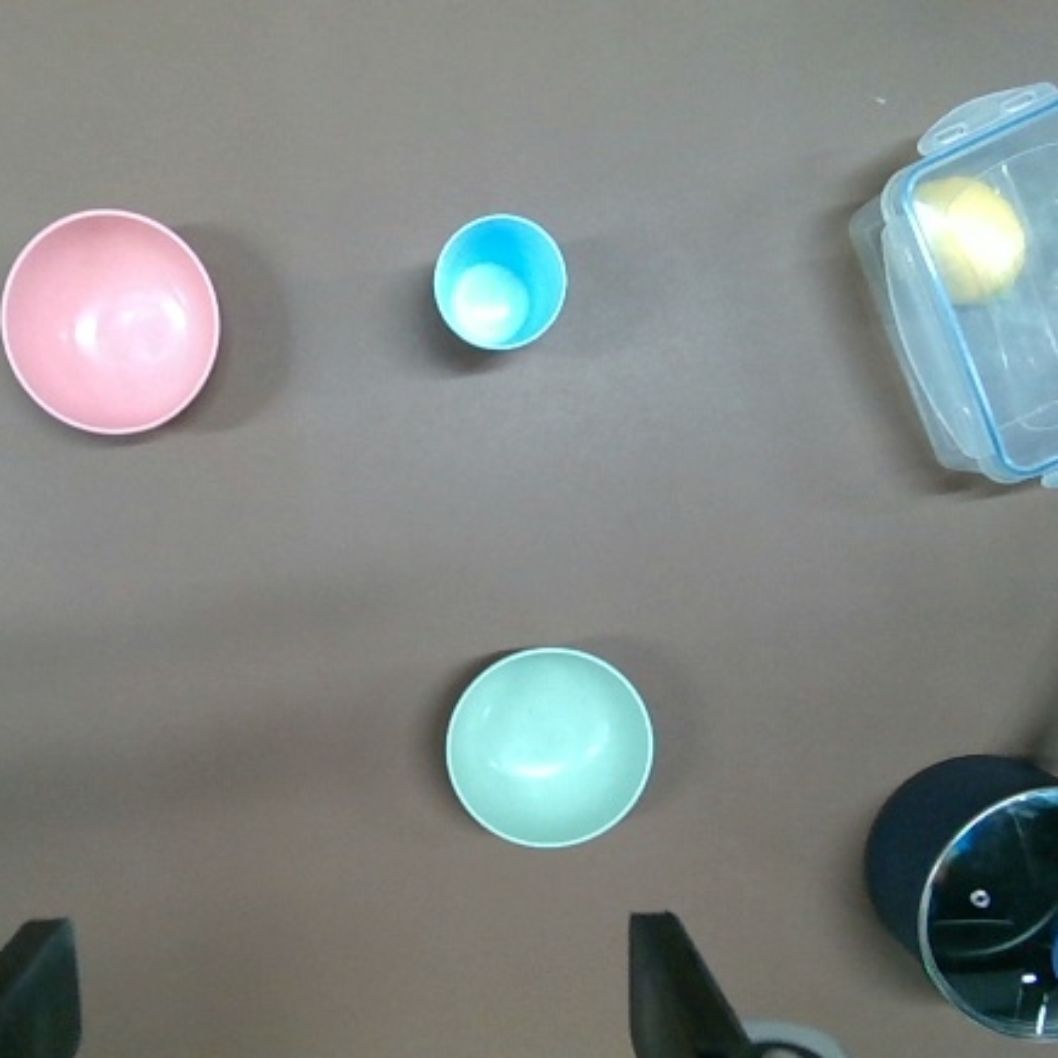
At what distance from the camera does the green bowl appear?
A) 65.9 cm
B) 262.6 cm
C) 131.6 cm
A
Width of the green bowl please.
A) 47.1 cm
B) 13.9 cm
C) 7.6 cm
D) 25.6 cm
B
